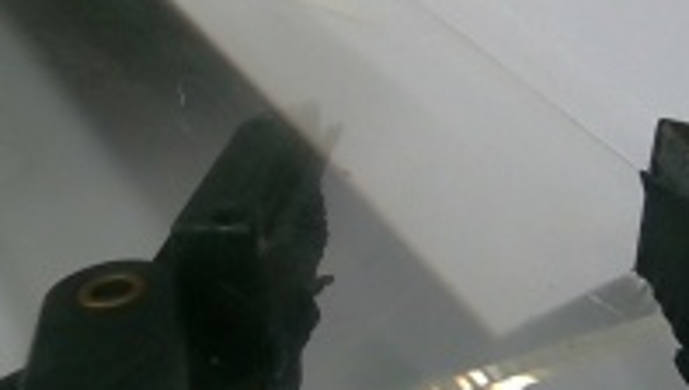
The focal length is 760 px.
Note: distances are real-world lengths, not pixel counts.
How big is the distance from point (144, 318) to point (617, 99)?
163mm

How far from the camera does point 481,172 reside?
0.185 meters

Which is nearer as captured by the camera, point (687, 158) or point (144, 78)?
point (687, 158)

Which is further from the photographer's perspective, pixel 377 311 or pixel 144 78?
pixel 144 78

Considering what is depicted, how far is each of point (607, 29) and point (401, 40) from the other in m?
0.061

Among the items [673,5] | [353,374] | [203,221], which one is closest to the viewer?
[203,221]

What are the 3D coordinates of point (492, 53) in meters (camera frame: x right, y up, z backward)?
(0.042, 0.040, -0.211)

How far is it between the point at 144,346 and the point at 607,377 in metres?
0.112

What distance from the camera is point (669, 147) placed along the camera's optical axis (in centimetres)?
9.1

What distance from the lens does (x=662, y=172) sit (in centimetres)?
9.3

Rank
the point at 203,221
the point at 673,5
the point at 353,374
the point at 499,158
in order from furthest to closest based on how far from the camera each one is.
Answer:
1. the point at 673,5
2. the point at 499,158
3. the point at 353,374
4. the point at 203,221

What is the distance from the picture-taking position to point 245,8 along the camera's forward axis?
22.8 cm

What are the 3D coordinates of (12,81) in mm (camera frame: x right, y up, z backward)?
(-90, 31, -212)

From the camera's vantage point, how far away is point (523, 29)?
0.217 metres

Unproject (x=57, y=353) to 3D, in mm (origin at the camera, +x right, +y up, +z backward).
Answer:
(-23, -13, -65)

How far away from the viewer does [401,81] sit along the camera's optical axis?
0.676 ft

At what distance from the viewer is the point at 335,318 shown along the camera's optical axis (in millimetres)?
162

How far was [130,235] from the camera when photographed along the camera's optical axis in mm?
178

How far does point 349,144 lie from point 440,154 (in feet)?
0.076

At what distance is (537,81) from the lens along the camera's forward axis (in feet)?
0.669

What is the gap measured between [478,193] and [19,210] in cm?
10.9

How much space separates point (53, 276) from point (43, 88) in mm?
63
